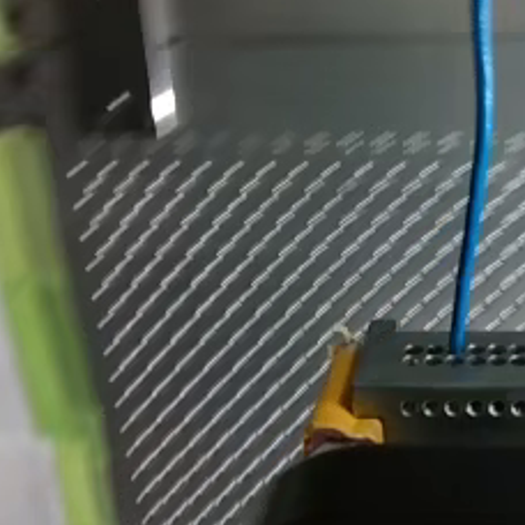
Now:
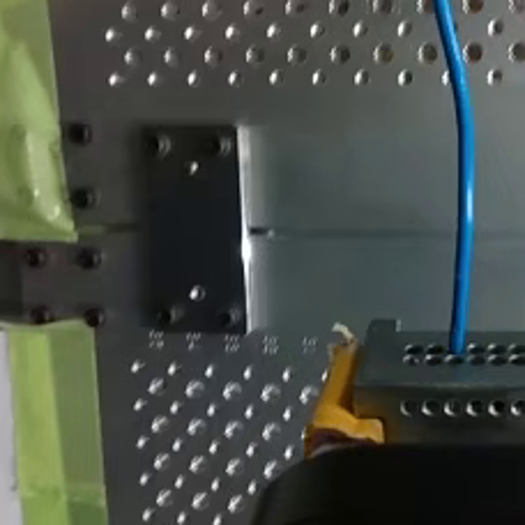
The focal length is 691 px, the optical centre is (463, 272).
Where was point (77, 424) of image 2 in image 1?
[30, 223]
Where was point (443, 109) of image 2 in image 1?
out of view
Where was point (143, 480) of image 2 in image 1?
[93, 265]
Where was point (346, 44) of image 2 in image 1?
out of view
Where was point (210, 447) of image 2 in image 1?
[144, 235]
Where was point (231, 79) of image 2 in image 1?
out of view
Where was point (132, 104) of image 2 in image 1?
out of view
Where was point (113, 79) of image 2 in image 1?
out of view
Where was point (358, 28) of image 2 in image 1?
out of view
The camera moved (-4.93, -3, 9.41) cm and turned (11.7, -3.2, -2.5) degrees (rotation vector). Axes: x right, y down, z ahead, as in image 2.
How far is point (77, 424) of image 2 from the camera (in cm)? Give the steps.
Same point in image 1: (30, 223)
Lens distortion: small
With the camera's turn undone = (30, 223) rotated by (-11.7, 3.2, 2.5) degrees = (80, 346)
Shift in y = 346 - 424 = -78 px
Pixels from centre = 346 - 272 = 74 px
Depth = (focal length * move down - pixels from centre * move ahead) / shift = (691 * (-3) - 74 * 9.41) / (-78) = (-2073 - 696.34) / (-78) = -2769.34 / (-78) = 35.5 cm
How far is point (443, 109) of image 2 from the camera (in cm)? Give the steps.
Same point in image 1: out of view, so can't triangulate
Estimated depth: about 30.9 cm
